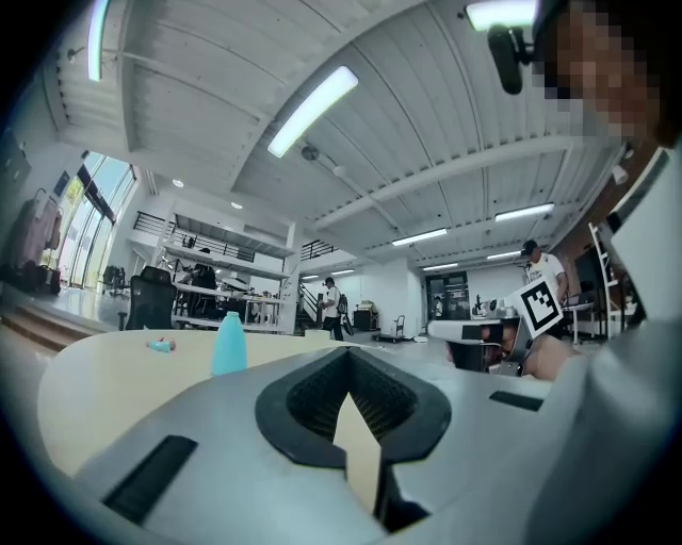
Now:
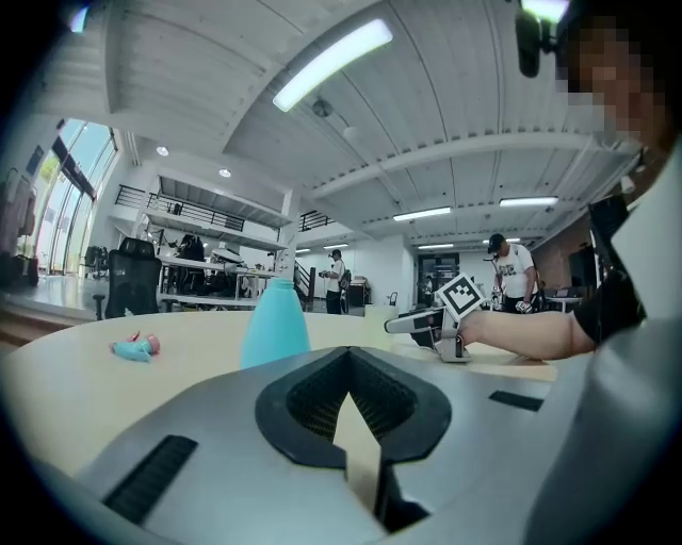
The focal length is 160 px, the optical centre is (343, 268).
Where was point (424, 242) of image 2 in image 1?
[429, 263]
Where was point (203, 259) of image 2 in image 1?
[214, 286]
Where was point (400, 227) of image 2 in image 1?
[402, 250]
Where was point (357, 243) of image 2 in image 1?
[363, 268]
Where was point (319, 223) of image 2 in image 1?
[326, 250]
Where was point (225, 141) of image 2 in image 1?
[232, 180]
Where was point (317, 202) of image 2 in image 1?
[319, 233]
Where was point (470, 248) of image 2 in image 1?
[476, 265]
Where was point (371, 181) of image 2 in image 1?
[367, 211]
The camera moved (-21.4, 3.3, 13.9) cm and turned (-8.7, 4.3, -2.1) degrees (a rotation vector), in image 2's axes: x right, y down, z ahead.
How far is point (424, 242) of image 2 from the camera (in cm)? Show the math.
In image 1: (429, 263)
Lens distortion: small
With the camera's turn undone = (429, 263) rotated by (8.7, -4.3, 2.1) degrees = (416, 242)
Shift in x = 416 - 424 = -8 px, too small to triangulate
Depth: about 512.5 cm
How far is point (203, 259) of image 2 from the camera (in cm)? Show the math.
In image 1: (214, 286)
Lens distortion: too large to triangulate
Depth: about 212.0 cm
